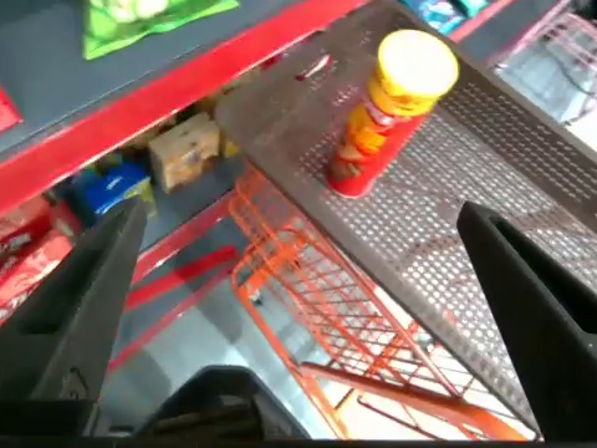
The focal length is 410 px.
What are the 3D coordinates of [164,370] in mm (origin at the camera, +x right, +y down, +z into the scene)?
(-361, 393, 1070)

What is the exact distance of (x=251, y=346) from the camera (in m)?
1.155

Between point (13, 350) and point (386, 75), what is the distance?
0.366 m

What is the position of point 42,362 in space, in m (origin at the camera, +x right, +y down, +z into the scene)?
(-0.043, 0.024, 0.066)

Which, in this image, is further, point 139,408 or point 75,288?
point 139,408

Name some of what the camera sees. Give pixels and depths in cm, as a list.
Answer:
- cart (527, 213): 60.4 cm

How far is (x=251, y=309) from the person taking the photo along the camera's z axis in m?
1.129

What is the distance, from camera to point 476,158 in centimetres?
62.1

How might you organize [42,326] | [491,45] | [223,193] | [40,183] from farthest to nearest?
[491,45] > [223,193] > [40,183] > [42,326]

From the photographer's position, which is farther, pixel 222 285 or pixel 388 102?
pixel 222 285

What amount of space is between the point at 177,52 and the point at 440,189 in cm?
39.2

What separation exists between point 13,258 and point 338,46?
563 millimetres

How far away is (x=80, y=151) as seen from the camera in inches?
14.47

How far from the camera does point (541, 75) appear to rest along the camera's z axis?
189.1 cm

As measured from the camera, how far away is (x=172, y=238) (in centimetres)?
75.7

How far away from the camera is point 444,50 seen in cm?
38.7

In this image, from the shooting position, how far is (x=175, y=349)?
43.19 inches

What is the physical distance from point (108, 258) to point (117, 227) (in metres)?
0.013
